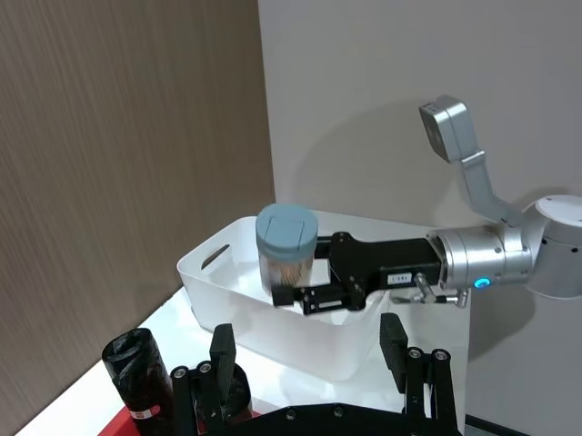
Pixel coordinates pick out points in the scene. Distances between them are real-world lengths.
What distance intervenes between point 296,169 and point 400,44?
1.211 feet

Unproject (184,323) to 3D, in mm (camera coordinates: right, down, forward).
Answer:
(-181, 186, 598)

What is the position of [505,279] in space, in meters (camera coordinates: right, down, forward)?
(0.188, 0.059, 0.314)

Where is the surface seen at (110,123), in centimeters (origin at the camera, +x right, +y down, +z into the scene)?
(-25.4, -12.6, 49.7)

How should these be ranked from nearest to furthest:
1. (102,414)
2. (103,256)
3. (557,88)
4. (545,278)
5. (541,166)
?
(545,278) < (102,414) < (103,256) < (557,88) < (541,166)

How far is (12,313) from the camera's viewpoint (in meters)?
0.418

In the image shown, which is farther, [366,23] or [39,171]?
[366,23]

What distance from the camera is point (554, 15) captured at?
0.581 m

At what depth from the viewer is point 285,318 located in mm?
447

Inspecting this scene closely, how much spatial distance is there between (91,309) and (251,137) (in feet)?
1.598

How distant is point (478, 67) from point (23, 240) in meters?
0.763

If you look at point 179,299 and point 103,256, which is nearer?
point 103,256

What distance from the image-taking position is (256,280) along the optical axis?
2.223 ft

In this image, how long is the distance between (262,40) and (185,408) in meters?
0.803

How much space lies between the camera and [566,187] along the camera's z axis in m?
0.683

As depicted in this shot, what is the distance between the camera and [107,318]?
21.30 inches

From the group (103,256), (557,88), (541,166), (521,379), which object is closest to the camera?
(103,256)

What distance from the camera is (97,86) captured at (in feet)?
1.552

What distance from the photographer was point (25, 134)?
0.405 metres

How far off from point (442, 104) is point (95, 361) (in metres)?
0.574

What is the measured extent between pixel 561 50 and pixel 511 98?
0.098 meters

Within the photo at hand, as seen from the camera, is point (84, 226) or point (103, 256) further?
point (103, 256)

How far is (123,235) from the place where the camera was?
54.5 cm
